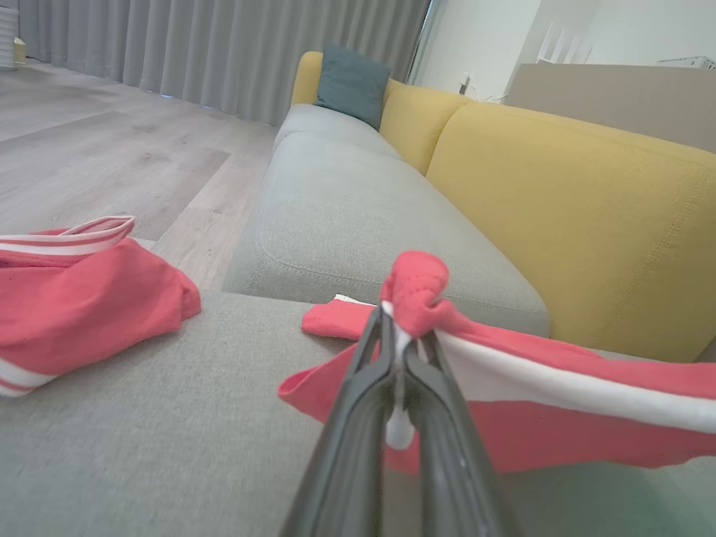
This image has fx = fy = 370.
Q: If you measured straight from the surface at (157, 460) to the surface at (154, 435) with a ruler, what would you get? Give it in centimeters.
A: 1.7 cm
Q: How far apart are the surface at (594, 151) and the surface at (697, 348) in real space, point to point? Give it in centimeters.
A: 44.7 cm
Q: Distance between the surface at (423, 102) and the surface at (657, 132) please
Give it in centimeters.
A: 111.4 cm
